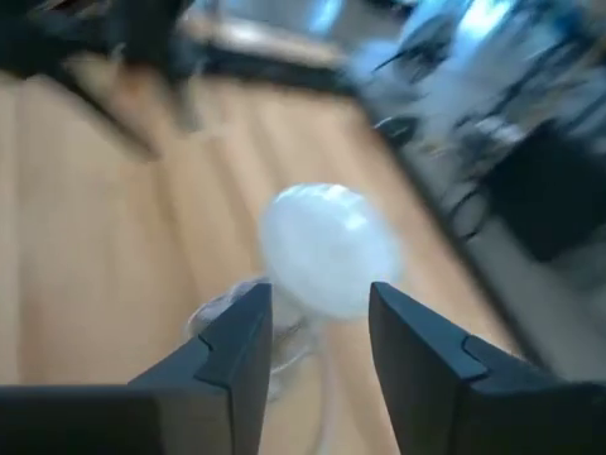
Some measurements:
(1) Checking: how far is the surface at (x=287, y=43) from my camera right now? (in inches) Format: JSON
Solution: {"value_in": 30.5}
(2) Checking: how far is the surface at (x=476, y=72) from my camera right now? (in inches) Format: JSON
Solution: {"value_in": 166.0}
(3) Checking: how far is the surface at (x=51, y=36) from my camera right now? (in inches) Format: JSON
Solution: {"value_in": 6.6}
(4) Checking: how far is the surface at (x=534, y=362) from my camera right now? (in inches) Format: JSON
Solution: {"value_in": 20.6}
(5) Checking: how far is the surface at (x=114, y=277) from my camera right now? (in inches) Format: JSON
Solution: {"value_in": 13.7}
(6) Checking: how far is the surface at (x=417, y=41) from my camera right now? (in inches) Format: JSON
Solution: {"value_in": 121.5}
